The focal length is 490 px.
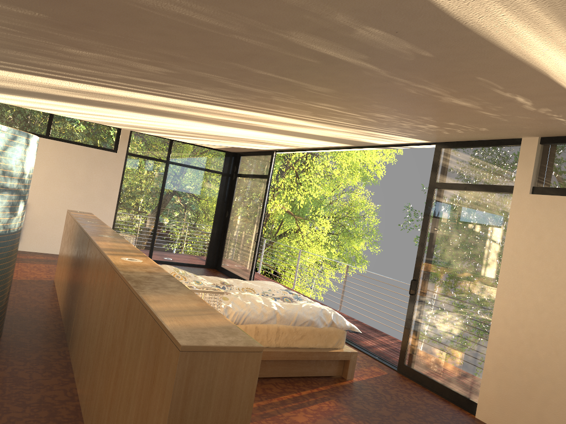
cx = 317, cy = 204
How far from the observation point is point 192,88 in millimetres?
2440

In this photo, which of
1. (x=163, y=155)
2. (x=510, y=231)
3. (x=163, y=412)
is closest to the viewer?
(x=163, y=412)

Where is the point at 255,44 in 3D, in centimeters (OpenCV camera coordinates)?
(-19, -51, 155)

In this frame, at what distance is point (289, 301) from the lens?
4989 mm

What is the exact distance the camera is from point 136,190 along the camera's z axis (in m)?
9.37

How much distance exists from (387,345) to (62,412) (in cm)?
406

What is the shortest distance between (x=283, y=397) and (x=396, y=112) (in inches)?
95.3

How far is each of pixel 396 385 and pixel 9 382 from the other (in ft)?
10.6

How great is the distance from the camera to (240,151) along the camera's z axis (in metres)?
9.77

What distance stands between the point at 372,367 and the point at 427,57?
165 inches

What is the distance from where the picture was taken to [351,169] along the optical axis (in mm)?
19231

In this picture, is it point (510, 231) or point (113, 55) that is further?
point (510, 231)

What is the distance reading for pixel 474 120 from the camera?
3202 mm

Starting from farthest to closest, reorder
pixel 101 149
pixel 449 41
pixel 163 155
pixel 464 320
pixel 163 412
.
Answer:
pixel 163 155 → pixel 101 149 → pixel 464 320 → pixel 163 412 → pixel 449 41

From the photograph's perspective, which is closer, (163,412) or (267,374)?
(163,412)

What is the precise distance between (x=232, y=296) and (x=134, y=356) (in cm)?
229

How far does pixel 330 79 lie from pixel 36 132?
26.5 feet

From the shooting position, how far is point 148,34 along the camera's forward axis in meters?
1.48

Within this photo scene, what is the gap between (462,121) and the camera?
10.8 feet

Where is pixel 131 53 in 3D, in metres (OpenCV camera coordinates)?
(-0.66, -0.54, 1.75)

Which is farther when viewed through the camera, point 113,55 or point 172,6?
point 113,55

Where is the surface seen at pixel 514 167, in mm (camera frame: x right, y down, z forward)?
(1754, -331, 4347)

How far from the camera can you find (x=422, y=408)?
4.22 meters
